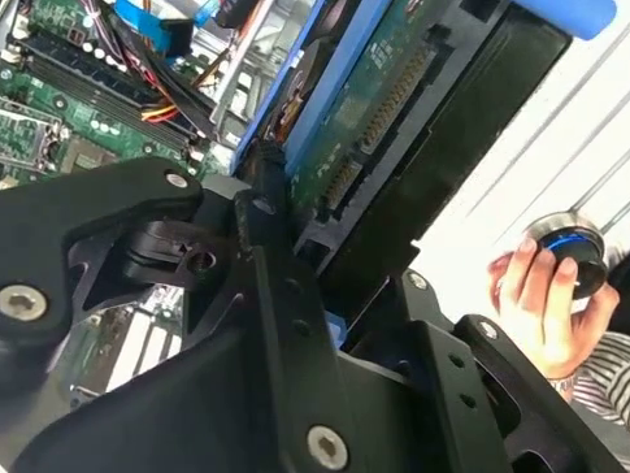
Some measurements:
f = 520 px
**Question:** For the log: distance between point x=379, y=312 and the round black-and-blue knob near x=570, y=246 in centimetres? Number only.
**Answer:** 39

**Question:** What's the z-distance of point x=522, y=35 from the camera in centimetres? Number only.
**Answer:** 9

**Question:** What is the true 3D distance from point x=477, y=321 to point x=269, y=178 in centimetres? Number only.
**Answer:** 6

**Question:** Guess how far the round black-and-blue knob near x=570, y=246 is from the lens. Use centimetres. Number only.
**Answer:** 45

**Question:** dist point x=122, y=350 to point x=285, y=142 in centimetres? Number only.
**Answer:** 38

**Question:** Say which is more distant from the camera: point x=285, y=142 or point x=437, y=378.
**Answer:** point x=285, y=142

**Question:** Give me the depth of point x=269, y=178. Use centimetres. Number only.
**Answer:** 13

